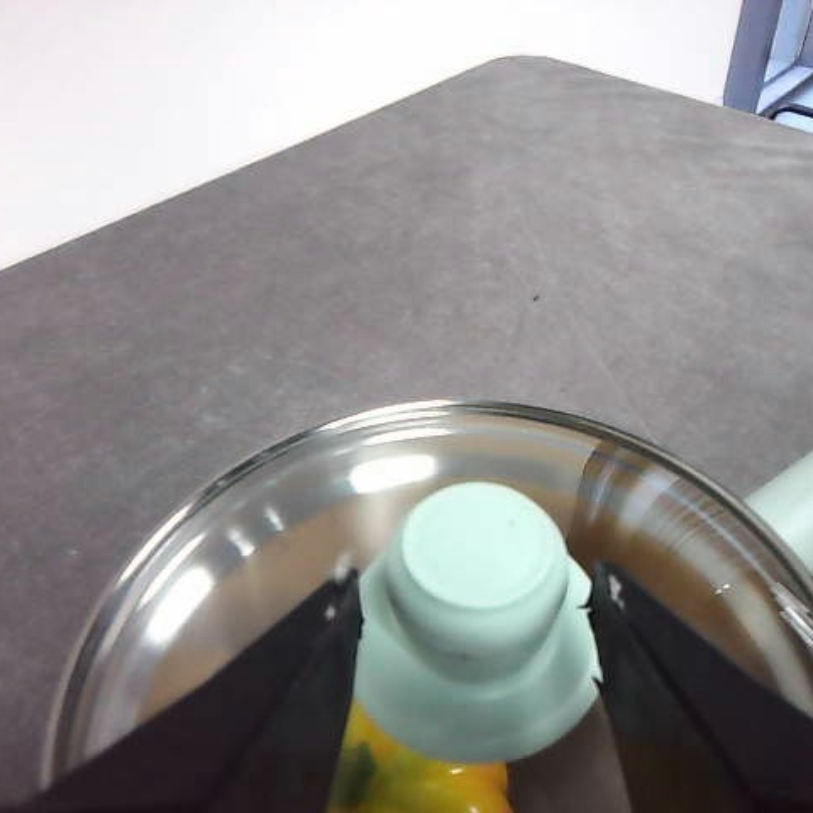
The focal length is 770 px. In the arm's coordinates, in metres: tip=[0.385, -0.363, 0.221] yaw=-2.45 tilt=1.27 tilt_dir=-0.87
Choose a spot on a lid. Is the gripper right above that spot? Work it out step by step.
Lid: at (324, 500)
Where the gripper would land: (484, 592)
Offset right in the picture ≈ -0.043 m
Offset up in the picture ≈ 0.066 m
Picture right, in the arm's axes = (cos(yaw), sin(yaw)) = (cos(-2.45), sin(-2.45)) = (-0.770, -0.638)
Picture up, in the arm's axes = (-sin(yaw), cos(yaw)) = (0.638, -0.770)
Move = offset right · picture right + offset up · picture up = -0.043 · (-0.770, -0.638) + 0.066 · (0.638, -0.770) = (0.075, -0.023) m
Goal = tip + move = (0.385, -0.363) + (0.075, -0.023) = (0.460, -0.386) m
Distance to move = √(0.075² + (-0.023)²) = 0.078 m
Lined up (within 0.02 m)? 0.078 ≥ 0.02, so no
